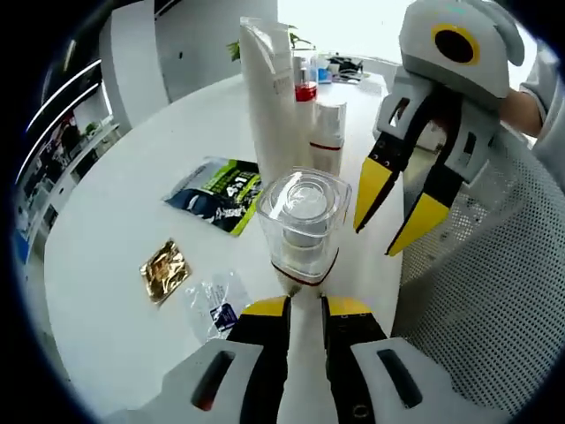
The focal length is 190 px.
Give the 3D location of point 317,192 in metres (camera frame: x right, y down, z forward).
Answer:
(0.006, -0.010, 0.071)

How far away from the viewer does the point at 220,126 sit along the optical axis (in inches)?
15.03

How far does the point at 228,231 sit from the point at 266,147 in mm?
115

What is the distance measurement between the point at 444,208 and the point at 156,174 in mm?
421

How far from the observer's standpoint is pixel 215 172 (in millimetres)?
260

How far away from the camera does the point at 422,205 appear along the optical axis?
9.4 centimetres

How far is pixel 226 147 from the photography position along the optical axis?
31.2 cm

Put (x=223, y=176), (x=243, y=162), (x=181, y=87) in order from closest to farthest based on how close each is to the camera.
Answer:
(x=223, y=176) → (x=243, y=162) → (x=181, y=87)

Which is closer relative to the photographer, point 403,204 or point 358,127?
point 403,204

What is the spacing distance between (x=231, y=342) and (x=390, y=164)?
12.6 centimetres

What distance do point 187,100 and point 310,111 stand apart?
3.178 feet

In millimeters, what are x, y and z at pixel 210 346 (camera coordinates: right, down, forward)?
(-34, 49, 52)

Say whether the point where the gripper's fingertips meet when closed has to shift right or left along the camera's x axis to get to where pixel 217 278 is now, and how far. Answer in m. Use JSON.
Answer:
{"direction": "left", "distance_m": 0.078}

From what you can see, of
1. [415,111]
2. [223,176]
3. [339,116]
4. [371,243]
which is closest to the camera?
[415,111]

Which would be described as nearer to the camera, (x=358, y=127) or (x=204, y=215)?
(x=204, y=215)

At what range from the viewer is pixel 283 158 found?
0.130 metres

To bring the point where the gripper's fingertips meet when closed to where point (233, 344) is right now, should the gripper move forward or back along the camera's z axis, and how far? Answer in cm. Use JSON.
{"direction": "back", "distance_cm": 6.8}

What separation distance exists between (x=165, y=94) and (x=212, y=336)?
10.226 feet

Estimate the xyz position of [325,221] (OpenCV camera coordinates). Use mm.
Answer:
(9, 1, 65)

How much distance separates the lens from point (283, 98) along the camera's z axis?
0.100 meters

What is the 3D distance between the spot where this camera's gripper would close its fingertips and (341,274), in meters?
0.058

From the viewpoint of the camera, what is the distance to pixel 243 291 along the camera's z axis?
6.15 inches

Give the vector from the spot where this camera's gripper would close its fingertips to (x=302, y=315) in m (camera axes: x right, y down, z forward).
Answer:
(0.004, 0.033, 0.019)

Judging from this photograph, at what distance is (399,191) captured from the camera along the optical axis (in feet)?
0.760

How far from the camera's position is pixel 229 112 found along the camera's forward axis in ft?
1.467

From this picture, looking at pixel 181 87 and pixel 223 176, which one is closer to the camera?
pixel 223 176
